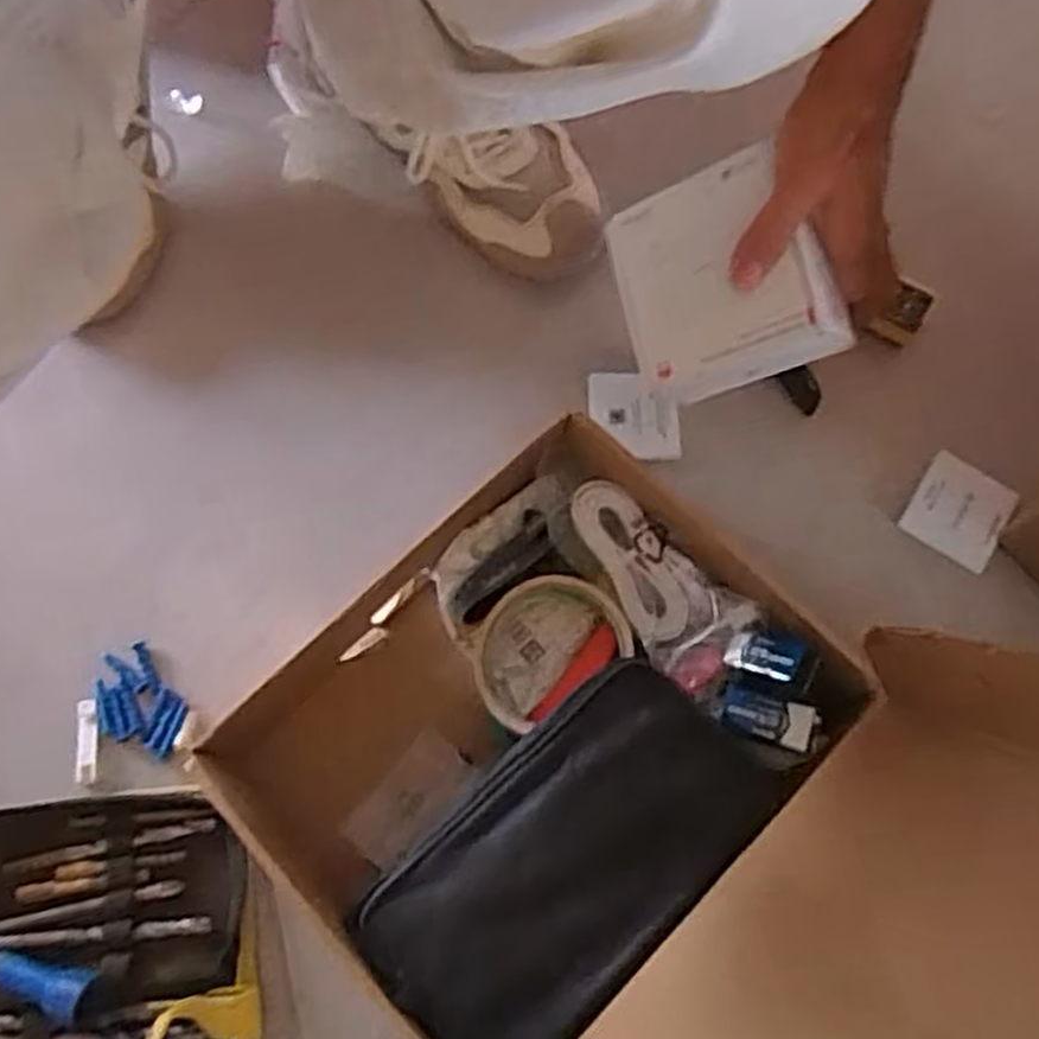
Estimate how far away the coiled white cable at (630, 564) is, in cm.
54.9
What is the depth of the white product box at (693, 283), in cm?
54.3
